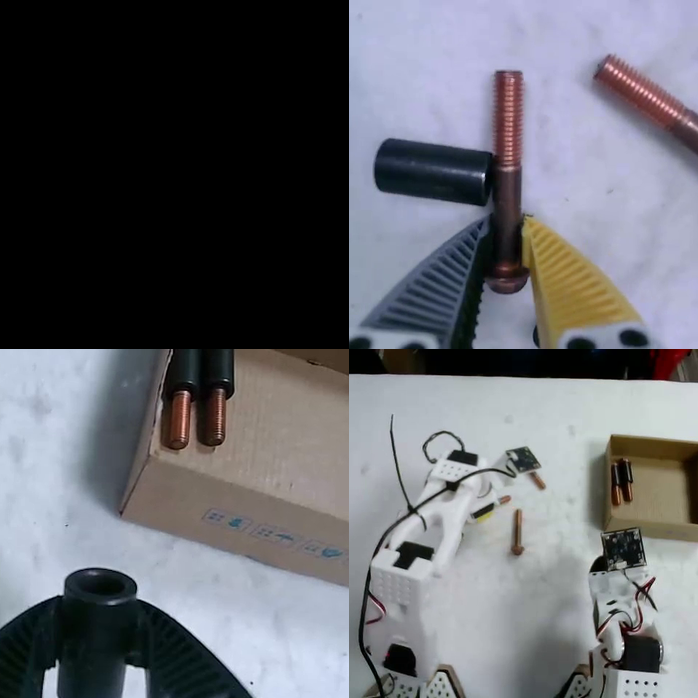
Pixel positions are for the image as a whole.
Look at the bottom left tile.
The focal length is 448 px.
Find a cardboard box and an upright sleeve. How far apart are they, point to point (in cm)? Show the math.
Cardboard box: pixel (262, 527), depth: about 19.0 cm
Upright sleeve: pixel (95, 640), depth: about 12.1 cm
Gap across the image: about 7.4 cm
Depth gap = 19.0 - 12.1 = 6.9 cm
Distance = sqrt(gap across the image^2 + depth gap^2) = sqrt(7.4^2 + 6.9^2) = 10.1 cm
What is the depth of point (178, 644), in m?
0.110
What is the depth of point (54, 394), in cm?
23.1
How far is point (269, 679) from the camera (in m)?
0.194
